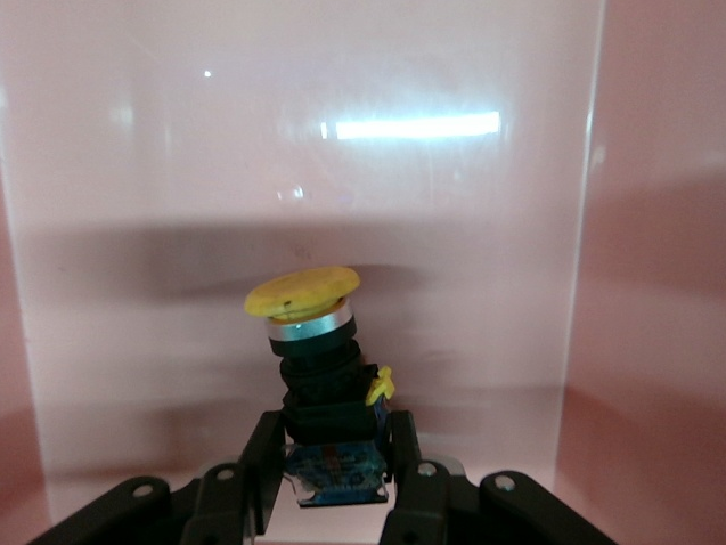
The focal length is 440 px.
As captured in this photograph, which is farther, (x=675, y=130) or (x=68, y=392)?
(x=68, y=392)

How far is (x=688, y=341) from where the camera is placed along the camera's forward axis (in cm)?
11.4

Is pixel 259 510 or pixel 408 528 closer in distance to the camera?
pixel 408 528

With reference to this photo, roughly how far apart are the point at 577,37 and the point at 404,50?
0.199ft

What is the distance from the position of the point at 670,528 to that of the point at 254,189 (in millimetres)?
167

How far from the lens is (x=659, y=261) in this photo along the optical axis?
125mm

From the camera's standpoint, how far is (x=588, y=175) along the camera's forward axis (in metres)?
0.160

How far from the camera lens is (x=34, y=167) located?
16.4 cm

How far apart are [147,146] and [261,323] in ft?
0.256

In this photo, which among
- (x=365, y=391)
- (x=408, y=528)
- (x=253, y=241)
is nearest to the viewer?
(x=408, y=528)

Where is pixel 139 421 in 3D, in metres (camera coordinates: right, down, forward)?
(-0.093, 0.062, 0.183)

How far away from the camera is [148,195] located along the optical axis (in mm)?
166

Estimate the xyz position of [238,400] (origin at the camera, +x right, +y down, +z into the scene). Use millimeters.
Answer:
(-51, 53, 181)

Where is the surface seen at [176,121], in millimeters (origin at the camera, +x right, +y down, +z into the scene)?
(-68, -55, 160)

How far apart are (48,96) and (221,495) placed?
5.97 inches

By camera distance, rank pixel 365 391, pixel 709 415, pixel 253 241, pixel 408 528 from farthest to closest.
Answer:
pixel 253 241 > pixel 365 391 > pixel 709 415 > pixel 408 528

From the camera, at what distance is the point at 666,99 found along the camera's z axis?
4.83 inches

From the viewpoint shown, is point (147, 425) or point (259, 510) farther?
point (147, 425)

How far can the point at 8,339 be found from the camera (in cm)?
17.1

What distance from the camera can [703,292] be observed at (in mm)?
110

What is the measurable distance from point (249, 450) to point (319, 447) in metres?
0.022

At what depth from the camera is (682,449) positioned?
0.381 feet

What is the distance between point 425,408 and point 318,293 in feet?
0.257
